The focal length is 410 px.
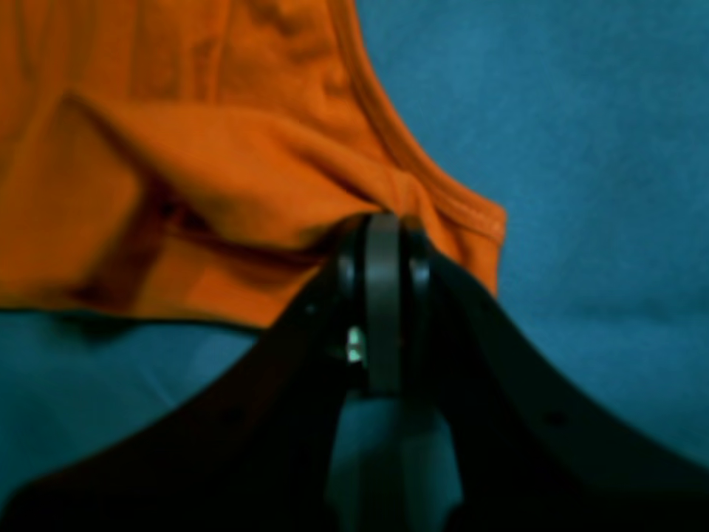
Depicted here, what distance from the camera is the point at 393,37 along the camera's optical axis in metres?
0.129

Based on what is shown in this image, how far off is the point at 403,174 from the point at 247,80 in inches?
2.78

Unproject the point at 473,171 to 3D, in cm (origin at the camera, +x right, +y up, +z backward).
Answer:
(3.5, 2.8, -11.7)

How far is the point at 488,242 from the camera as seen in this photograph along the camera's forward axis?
114 millimetres

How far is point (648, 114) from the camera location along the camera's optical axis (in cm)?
9.8

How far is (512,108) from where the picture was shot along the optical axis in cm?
11.3

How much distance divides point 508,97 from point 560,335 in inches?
2.73

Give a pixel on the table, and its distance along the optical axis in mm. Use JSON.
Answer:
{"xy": [659, 184], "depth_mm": 97}

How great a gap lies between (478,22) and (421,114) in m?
0.031

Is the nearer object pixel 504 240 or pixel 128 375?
pixel 504 240

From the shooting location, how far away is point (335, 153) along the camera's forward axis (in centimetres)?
12.0

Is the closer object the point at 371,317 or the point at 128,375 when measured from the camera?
the point at 371,317

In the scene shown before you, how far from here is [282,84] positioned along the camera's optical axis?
0.137 metres

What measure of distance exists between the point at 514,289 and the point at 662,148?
5.2 cm

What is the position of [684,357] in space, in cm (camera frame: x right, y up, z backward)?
(8.3, -2.3, -9.3)

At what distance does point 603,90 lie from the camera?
103 millimetres

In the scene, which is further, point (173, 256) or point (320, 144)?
point (173, 256)

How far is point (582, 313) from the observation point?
103 millimetres
